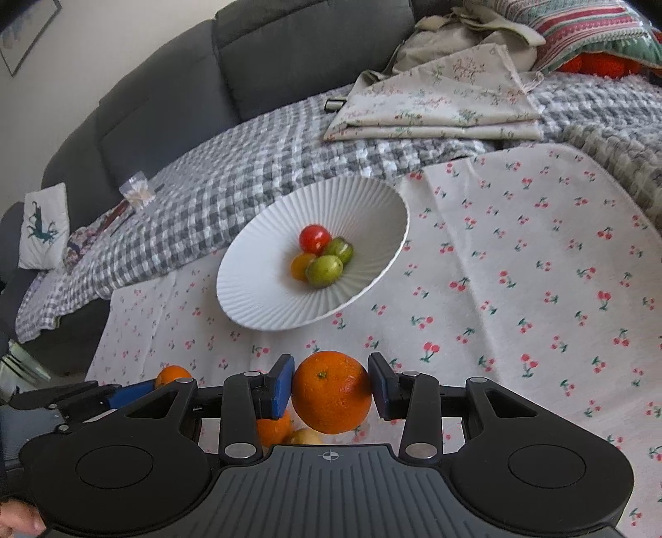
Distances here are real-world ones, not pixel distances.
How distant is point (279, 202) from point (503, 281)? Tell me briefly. Approximately 28.0 cm.
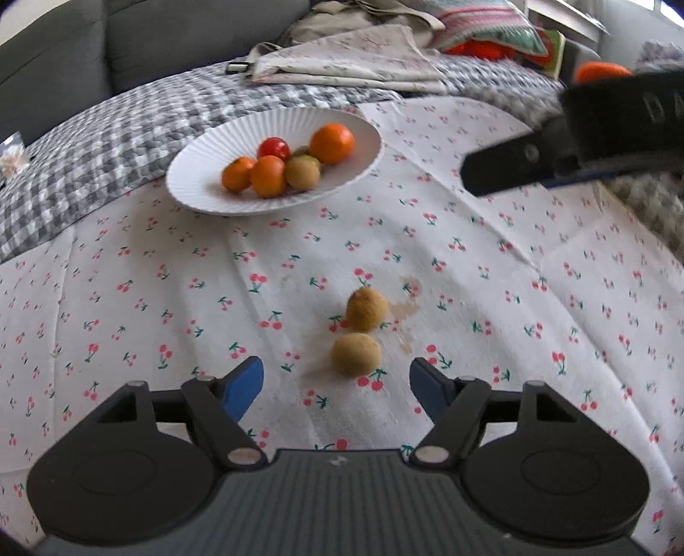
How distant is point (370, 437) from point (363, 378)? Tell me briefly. Approximately 3.6 cm.
